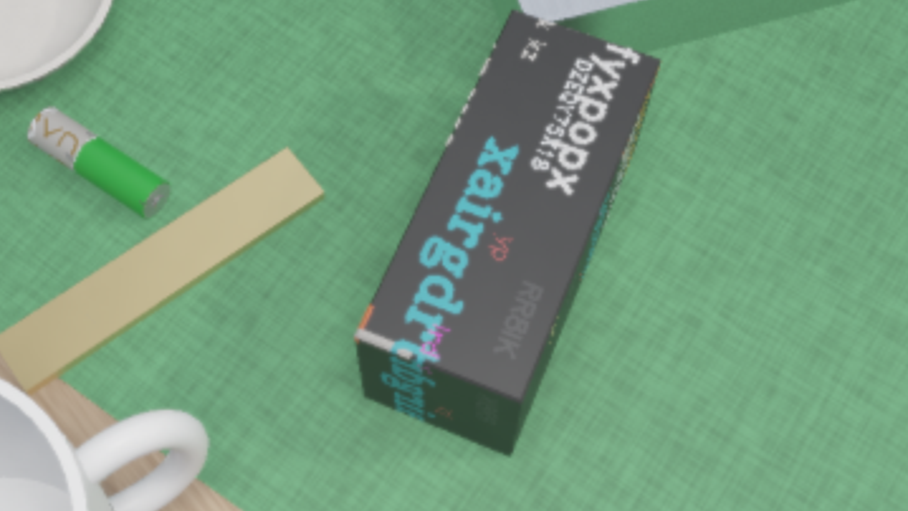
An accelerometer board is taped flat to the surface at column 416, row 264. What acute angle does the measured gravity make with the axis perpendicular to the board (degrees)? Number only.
0

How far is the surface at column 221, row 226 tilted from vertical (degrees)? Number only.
90

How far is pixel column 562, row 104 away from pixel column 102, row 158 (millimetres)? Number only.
150

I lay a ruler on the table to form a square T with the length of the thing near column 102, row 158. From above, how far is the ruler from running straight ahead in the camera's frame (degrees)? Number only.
34

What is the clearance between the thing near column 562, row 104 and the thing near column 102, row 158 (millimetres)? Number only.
86

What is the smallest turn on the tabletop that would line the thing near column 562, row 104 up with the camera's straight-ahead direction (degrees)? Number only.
21

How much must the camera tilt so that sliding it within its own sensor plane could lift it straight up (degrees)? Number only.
65

